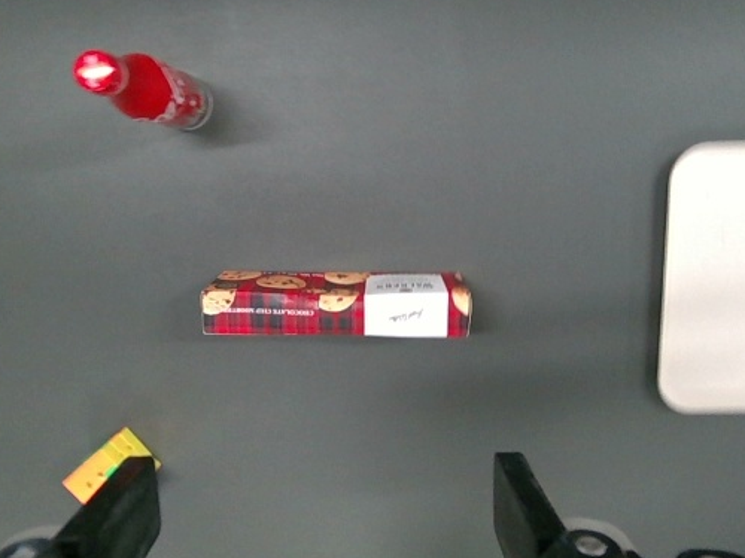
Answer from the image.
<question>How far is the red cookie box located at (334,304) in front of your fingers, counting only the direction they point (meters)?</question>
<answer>0.328 meters</answer>
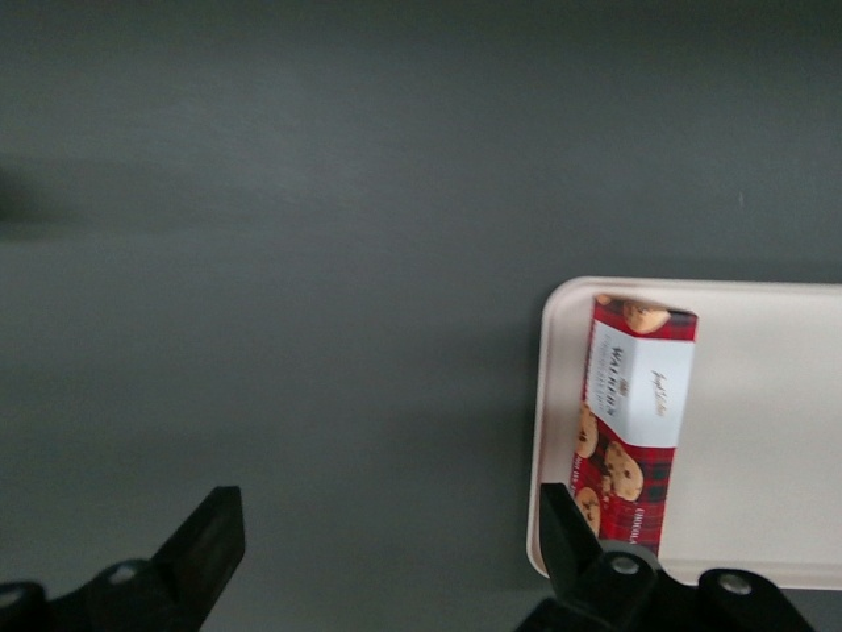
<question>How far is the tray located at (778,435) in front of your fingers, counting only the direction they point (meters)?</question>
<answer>0.232 meters</answer>
